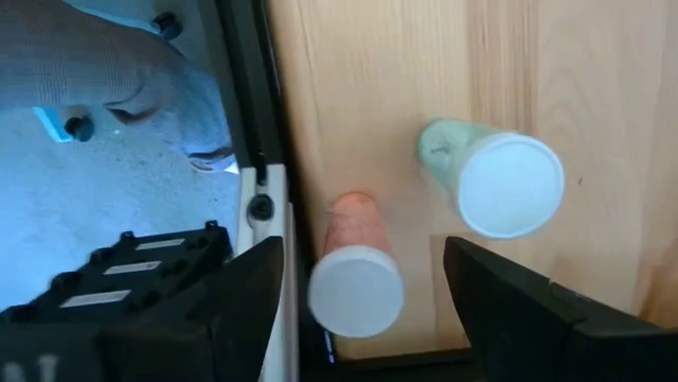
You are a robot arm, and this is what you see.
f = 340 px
After rotating the picture a whole turn, is the pale green bottle at (x=493, y=174) on the right or left of the pink-red bottle at (x=355, y=264)?
right
Suppose a calibration error shifted a marker from the pink-red bottle at (x=355, y=264) to the pale green bottle at (x=493, y=174). In which direction is the shift, left or right?
right
